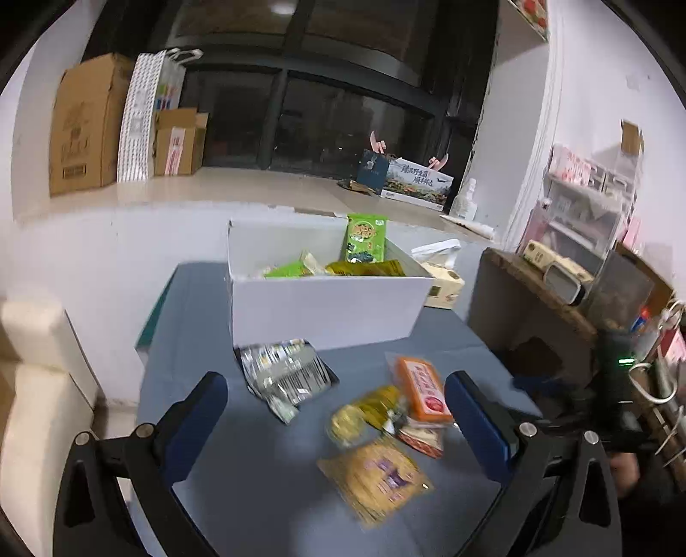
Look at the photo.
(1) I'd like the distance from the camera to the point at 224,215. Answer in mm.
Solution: About 468mm from the camera.
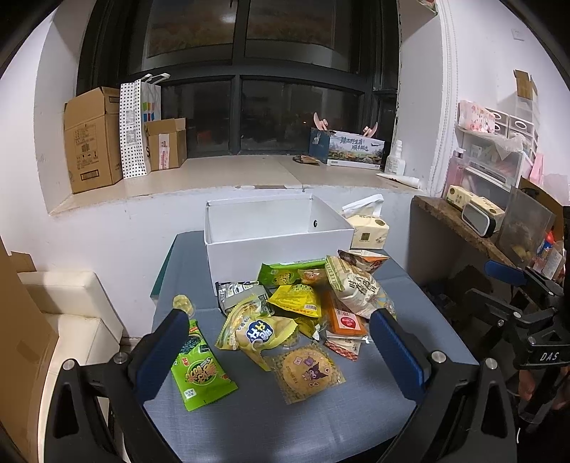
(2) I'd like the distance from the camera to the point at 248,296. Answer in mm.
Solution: About 356mm from the camera.
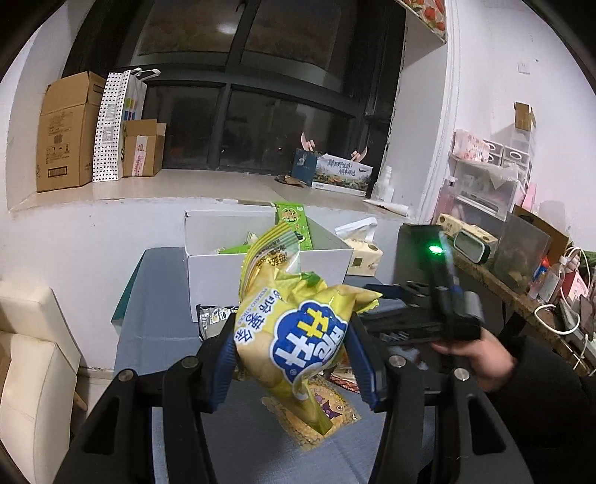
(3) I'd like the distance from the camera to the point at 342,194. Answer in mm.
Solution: About 981mm from the camera.
